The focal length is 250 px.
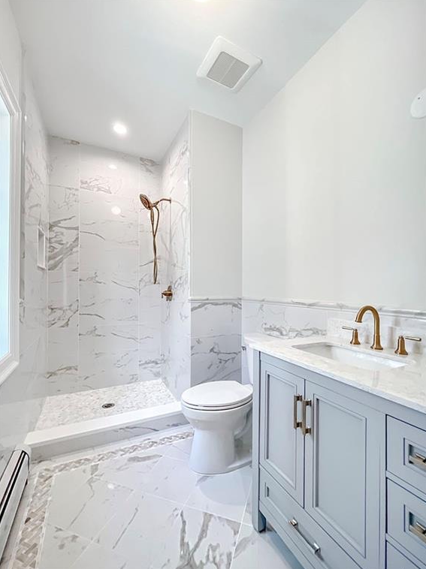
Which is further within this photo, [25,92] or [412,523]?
[25,92]

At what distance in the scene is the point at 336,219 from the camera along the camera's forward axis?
1.44 meters

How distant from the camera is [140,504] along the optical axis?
134cm

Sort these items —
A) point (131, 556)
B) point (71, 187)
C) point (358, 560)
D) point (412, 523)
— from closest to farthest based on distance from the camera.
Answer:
1. point (412, 523)
2. point (358, 560)
3. point (131, 556)
4. point (71, 187)

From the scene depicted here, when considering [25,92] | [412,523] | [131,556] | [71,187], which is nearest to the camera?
[412,523]

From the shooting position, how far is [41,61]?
162cm

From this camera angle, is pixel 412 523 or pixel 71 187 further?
pixel 71 187

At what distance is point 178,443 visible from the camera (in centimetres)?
189

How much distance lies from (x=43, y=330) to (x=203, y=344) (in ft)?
4.83

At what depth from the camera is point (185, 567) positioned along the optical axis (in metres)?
1.03

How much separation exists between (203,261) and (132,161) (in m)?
1.64

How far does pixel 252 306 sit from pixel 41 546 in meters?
1.78

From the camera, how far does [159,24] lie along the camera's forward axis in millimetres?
1381

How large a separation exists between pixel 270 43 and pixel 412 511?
7.11 ft

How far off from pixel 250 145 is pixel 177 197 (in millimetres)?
781

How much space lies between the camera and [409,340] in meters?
1.08

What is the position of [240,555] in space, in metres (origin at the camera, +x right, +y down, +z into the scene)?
(0.12, 1.16, 1.07)

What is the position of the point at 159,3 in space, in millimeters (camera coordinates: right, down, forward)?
(-270, -1428, 1282)

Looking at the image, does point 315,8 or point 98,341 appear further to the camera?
point 98,341

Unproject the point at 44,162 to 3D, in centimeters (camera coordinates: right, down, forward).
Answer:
(-151, -110, 227)

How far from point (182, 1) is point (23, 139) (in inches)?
47.1

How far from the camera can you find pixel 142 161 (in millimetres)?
2903

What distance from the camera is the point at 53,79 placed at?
70.2 inches
